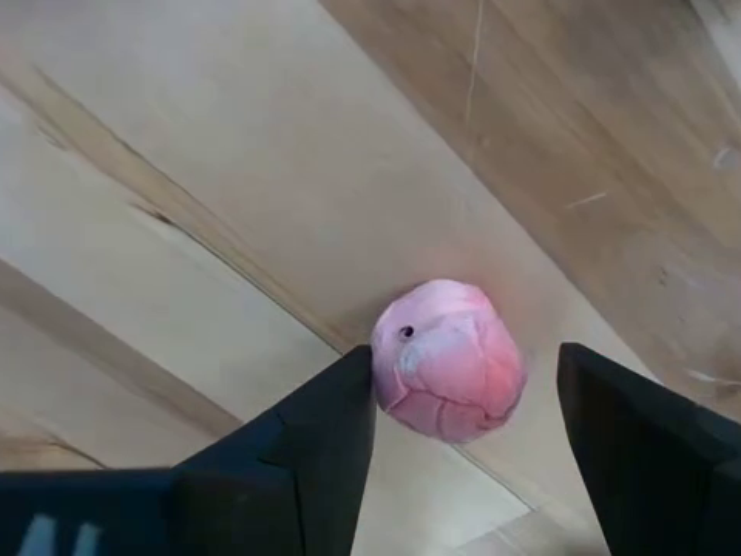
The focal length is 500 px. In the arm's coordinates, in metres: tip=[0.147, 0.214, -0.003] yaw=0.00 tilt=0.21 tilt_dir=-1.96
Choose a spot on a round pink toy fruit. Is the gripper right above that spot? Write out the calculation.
Round pink toy fruit: pixel (450, 379)
Going straight down, the gripper lands at: (474, 364)
Offset right in the picture ≈ -0.005 m
Offset up in the picture ≈ 0.008 m (measured parallel to the ground, though from here the point appears below the landing spot)
Picture right, in the arm's axes = (cos(yaw), sin(yaw)) = (cos(0.00), sin(0.00)) = (1.000, 0.000)
Picture up, in the arm's axes = (-sin(yaw), cos(yaw)) = (0.000, 1.000)
Move = offset right × picture right + offset up × picture up = -0.005 × (1.000, 0.000) + 0.008 × (0.000, 1.000) = (-0.005, 0.008) m
Goal = tip + move = (0.147, 0.214) + (-0.005, 0.008) = (0.142, 0.222) m
Distance to move = √((-0.005)² + 0.008²) = 0.009 m
Lined up (within 0.02 m)? 0.009 < 0.02, so yes
